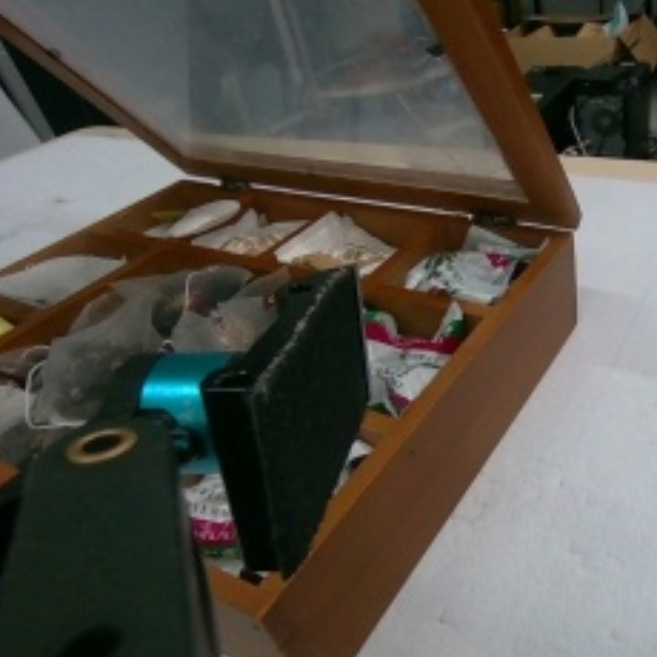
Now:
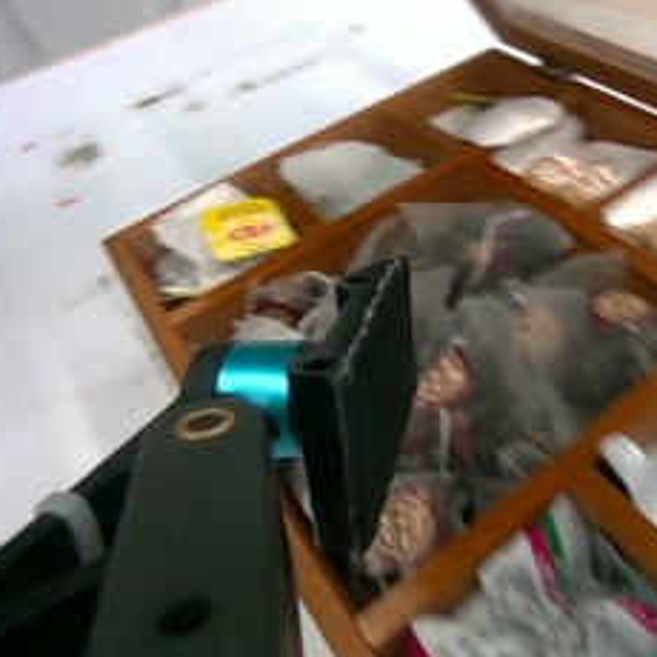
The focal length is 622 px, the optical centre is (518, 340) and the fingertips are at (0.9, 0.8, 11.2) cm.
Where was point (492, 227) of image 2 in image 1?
[191, 280]
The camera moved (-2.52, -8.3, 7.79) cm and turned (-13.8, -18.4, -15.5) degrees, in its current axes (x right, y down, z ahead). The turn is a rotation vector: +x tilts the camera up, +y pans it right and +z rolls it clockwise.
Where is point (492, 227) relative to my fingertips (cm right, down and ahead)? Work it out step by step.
In image 1: (191, 280)
Lens distortion: small
Corrected for the turn = (191, 280) rotated by (13.8, 18.4, 15.5) degrees = (447, 79)
Shift in y = 79 − 227 = -148 px
Pixels from centre = 79 − 340 = -261 px
Depth = (focal length × move down − pixels from centre × move ahead) ÷ shift = (622 × (-8.3) − (-261) × 7.79) ÷ (-148) = (-5162.6 − (-2033.19)) ÷ (-148) = -3129.41 ÷ (-148) = 21.1 cm
Right of the camera = (x − centre x) × depth ÷ focal length = (492 − 518) × 21.1 ÷ 622 = -0.9 cm
Down from the camera = (y − centre y) × depth ÷ focal length = (227 − 340) × 21.1 ÷ 622 = -3.8 cm
Offset = (right, down, depth) − fingertips = (-0.9, -3.8, 21.1) − (0.9, 0.8, 11.2) = (-1.8, -4.6, 9.9) cm
Between the fingers? no
